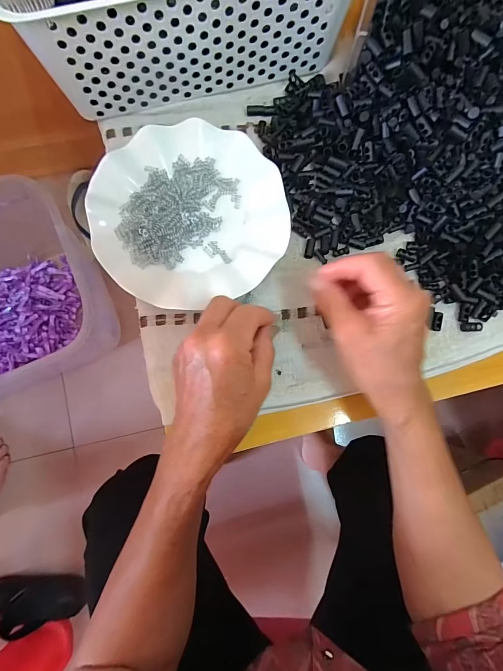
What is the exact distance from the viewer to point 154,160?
32.9cm

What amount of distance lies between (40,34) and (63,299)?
630mm

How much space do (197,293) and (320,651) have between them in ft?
1.10

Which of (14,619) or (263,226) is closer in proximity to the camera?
(263,226)

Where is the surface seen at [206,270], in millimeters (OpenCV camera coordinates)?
(-45, -64, 326)

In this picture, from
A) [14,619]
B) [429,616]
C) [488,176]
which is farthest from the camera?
[14,619]

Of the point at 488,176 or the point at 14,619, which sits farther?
the point at 14,619

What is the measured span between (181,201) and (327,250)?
0.502 feet

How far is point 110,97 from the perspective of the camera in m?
0.32

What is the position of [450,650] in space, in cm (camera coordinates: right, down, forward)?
(16.0, 25.3, 26.5)

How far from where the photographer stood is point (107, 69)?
0.29 metres

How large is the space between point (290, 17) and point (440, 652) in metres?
0.55

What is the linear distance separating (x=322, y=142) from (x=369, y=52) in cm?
7.7

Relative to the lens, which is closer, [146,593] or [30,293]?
[146,593]

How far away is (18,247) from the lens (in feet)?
3.07

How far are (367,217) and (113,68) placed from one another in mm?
268

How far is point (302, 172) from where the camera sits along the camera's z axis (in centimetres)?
33.8

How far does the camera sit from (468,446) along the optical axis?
0.80m

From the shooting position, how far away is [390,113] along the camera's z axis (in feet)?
0.98

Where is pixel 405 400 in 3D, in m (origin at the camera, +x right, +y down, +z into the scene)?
(0.113, 0.048, 0.241)

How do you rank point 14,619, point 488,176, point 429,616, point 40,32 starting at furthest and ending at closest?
point 14,619 > point 488,176 > point 429,616 > point 40,32

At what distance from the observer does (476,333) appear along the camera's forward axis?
33.1cm

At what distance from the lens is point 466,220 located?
309 mm
